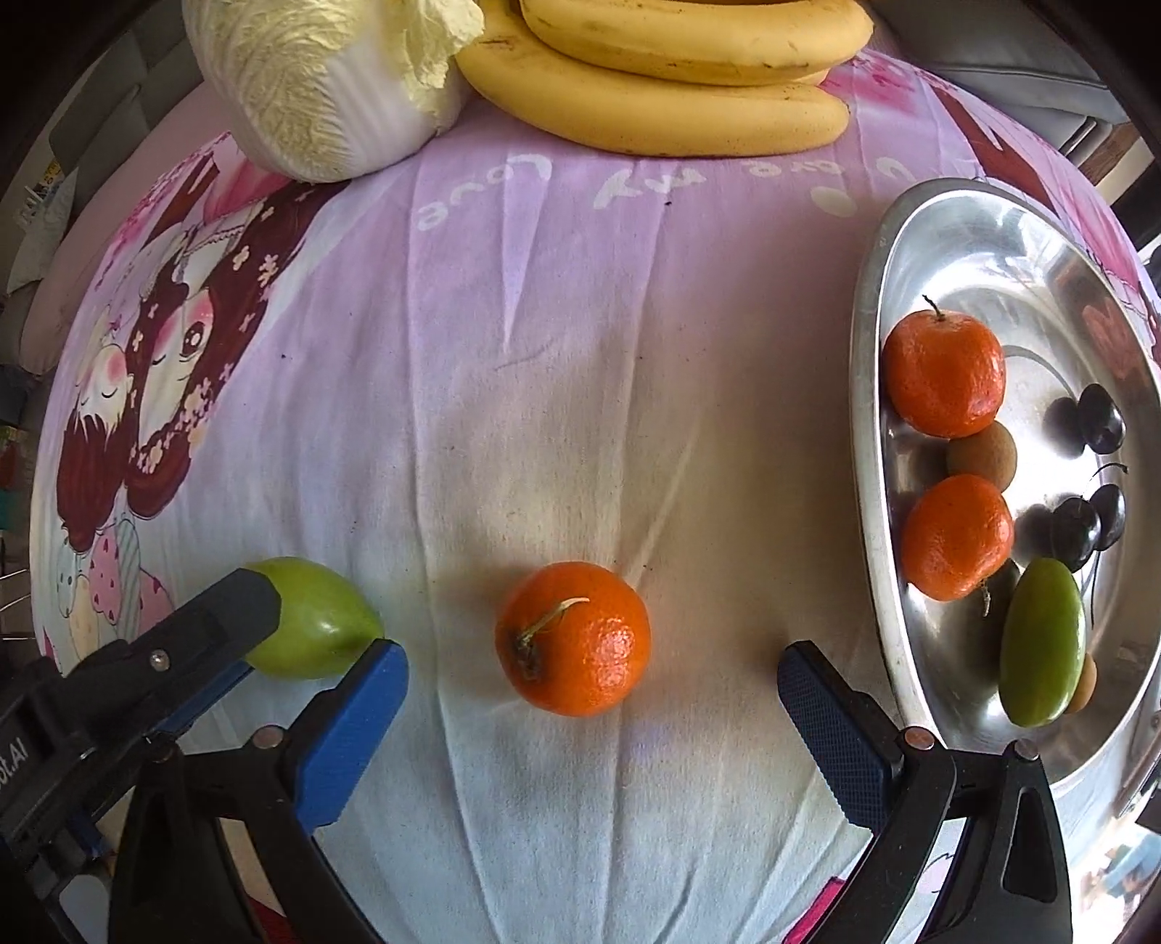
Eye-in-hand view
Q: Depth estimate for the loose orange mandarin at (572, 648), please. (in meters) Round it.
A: It's about 0.09 meters away.
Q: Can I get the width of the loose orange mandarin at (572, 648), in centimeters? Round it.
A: Probably around 4 centimeters.
